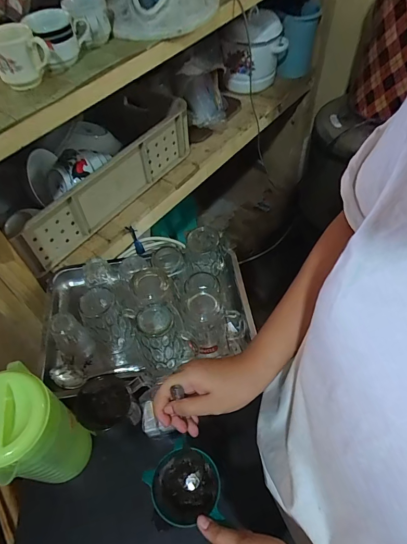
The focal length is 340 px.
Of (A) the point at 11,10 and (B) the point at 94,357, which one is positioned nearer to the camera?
(B) the point at 94,357

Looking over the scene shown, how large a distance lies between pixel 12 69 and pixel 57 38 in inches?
3.80

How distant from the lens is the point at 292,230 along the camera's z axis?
1.549m

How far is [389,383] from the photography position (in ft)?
0.634

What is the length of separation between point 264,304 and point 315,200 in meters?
0.474

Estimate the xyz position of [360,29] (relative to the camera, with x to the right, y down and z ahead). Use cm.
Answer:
(53.1, -81.2, 132.2)

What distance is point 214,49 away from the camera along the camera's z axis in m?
1.123

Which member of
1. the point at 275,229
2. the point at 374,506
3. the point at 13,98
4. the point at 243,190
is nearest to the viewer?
the point at 374,506

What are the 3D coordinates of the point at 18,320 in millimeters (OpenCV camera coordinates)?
(-407, 110, 729)

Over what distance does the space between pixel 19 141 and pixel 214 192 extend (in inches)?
43.33

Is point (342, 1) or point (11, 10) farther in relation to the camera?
point (342, 1)

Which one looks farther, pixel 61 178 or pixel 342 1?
pixel 342 1

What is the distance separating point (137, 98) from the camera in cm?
104.9

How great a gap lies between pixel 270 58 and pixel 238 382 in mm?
1143

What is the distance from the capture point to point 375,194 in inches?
11.66

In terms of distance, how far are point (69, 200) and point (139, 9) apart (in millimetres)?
392

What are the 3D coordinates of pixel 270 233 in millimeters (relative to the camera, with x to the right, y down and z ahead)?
(289, -158, 1566)

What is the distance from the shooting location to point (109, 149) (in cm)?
101.6

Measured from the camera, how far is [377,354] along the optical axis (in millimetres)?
203

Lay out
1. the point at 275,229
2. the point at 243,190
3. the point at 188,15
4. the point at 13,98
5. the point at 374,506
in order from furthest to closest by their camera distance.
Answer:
the point at 243,190, the point at 275,229, the point at 188,15, the point at 13,98, the point at 374,506

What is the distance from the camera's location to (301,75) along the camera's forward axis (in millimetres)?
1312

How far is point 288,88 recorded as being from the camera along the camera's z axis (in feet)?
4.269

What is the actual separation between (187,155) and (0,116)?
55.5 cm
